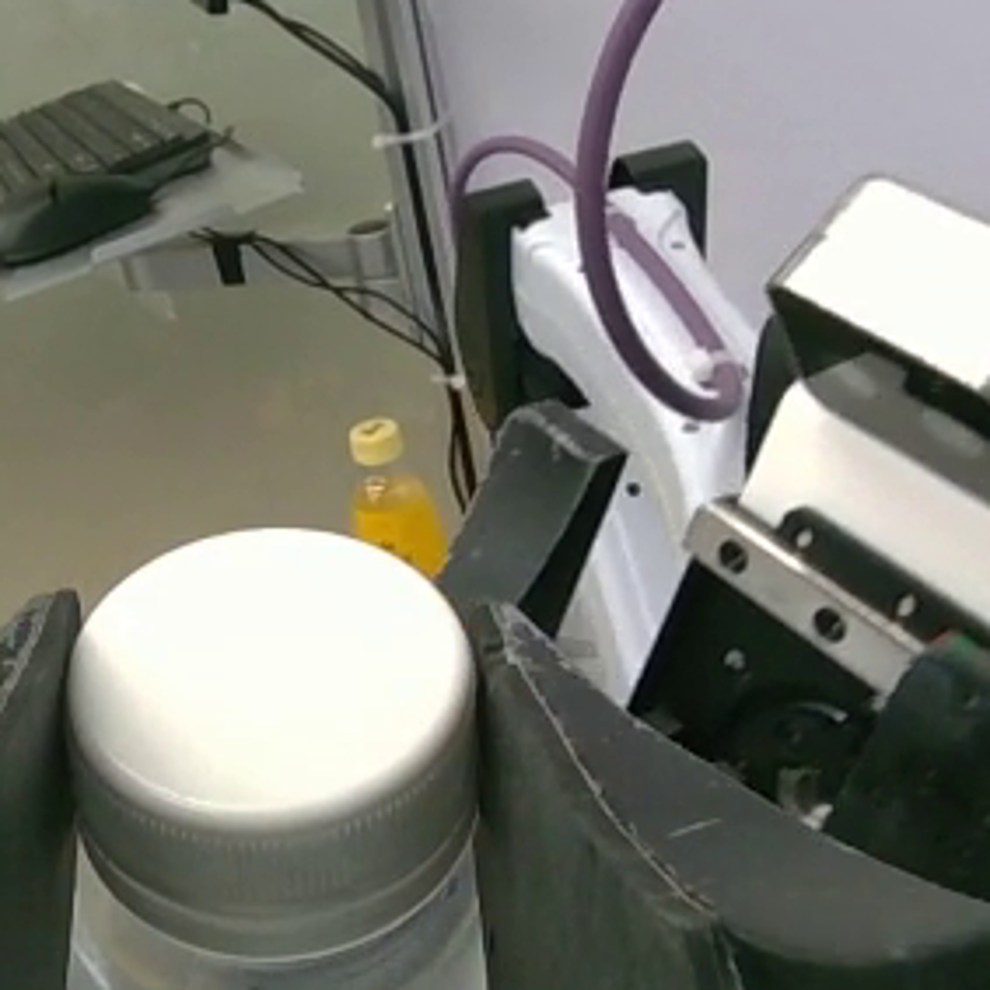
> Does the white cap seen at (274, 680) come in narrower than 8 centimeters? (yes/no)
yes
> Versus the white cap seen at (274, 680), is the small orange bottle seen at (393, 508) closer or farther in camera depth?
farther
